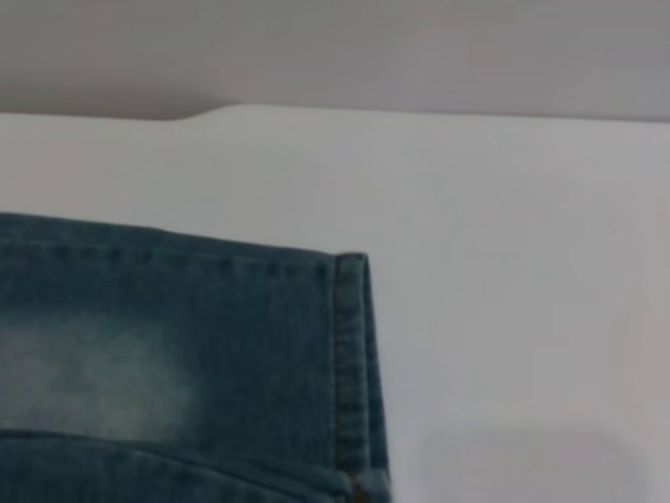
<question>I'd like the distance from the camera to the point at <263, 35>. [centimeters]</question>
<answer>About 42.4 centimeters</answer>
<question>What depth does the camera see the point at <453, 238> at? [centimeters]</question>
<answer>About 39.8 centimeters</answer>
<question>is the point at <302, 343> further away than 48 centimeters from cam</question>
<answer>Nope</answer>
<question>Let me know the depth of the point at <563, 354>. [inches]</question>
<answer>About 13.8 inches</answer>
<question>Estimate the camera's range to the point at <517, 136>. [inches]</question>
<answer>About 18.3 inches</answer>
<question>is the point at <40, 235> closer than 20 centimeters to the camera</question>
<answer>Nope</answer>
